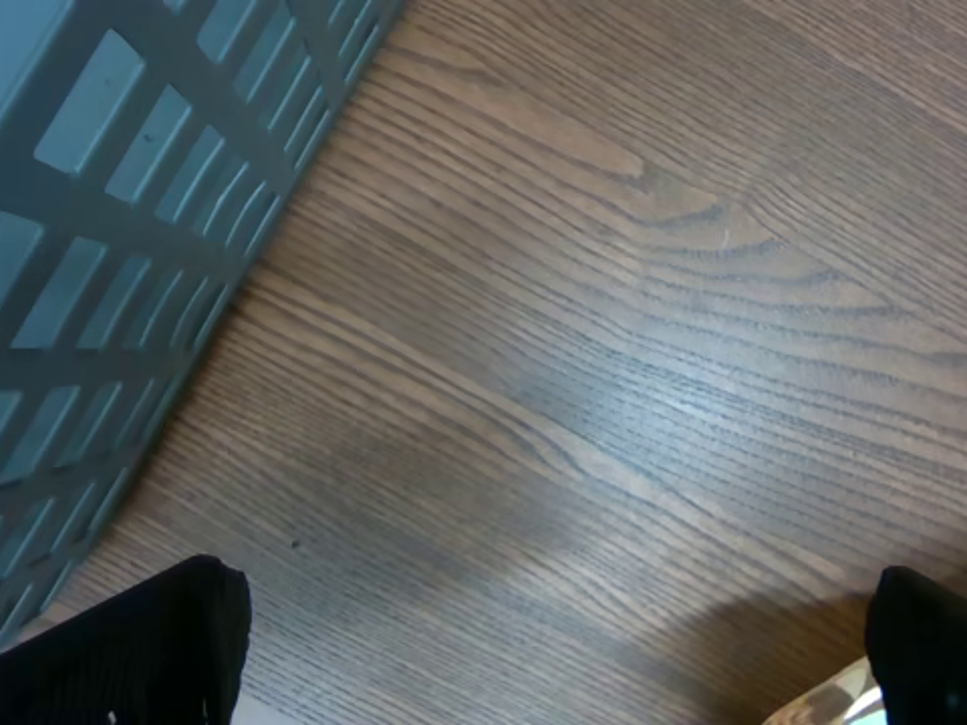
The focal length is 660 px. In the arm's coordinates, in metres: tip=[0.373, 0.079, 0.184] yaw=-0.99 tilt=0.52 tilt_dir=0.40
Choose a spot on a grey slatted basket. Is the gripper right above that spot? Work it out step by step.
Grey slatted basket: pixel (33, 113)
Spot straight below the gripper: (505, 464)
Offset right in the image ≈ -0.087 m
Offset up in the image ≈ 0.076 m
Image right, in the arm's axes = (cos(yaw), sin(yaw)) = (cos(-0.99), sin(-0.99)) = (0.549, -0.836)
Image up, in the arm's axes = (-sin(yaw), cos(yaw)) = (0.836, 0.549)
Move = offset right × image right + offset up × image up = -0.087 × (0.549, -0.836) + 0.076 × (0.836, 0.549) = (0.016, 0.114) m
Goal = tip + move = (0.373, 0.079) + (0.016, 0.114) = (0.389, 0.193) m
Distance to move = √(0.016² + 0.114²) = 0.115 m
Lined up (within 0.02 m)? 0.115 ≥ 0.02, so no
